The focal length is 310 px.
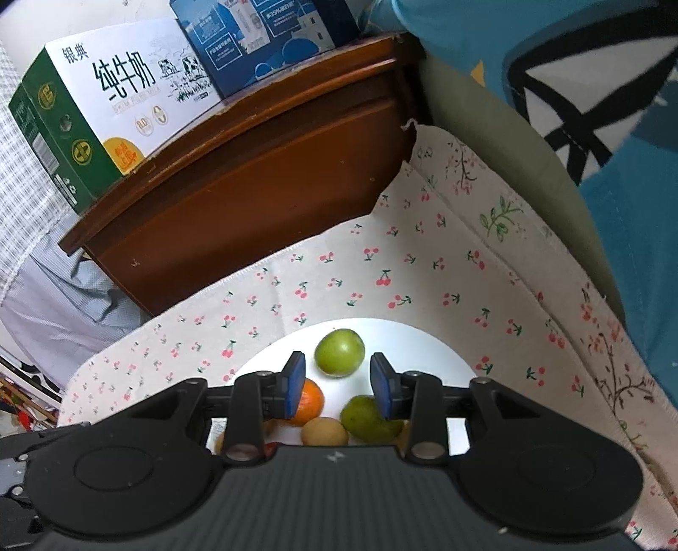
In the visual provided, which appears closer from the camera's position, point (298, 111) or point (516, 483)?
point (516, 483)

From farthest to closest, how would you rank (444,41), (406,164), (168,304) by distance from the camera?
(168,304)
(406,164)
(444,41)

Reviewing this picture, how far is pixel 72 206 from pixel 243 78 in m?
0.336

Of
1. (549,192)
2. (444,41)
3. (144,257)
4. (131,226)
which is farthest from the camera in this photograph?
(144,257)

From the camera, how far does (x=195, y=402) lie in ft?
0.241

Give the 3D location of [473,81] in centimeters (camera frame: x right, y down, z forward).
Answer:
(8.2, -12.0, 14.5)

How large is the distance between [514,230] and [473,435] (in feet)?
0.422

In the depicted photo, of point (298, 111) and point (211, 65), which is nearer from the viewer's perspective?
point (298, 111)

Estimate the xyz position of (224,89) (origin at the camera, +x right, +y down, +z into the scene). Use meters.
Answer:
(-0.196, -0.346, 0.457)

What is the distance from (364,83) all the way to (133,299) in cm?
42.2

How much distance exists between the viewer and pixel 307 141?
0.915 ft

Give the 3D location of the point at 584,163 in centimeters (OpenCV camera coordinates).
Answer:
(8.8, -4.3, 7.9)

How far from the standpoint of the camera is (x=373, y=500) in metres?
0.043

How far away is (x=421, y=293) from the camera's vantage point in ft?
0.786

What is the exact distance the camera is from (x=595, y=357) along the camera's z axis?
10.8cm

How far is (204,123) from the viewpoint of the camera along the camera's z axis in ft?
0.793

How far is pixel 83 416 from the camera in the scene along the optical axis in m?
0.301

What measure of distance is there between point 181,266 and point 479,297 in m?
0.345

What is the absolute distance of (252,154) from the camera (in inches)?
11.13

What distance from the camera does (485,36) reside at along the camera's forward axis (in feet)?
0.343

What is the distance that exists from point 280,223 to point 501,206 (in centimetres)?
24.0

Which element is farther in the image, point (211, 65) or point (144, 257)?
point (211, 65)

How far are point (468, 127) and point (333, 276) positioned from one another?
0.568 ft
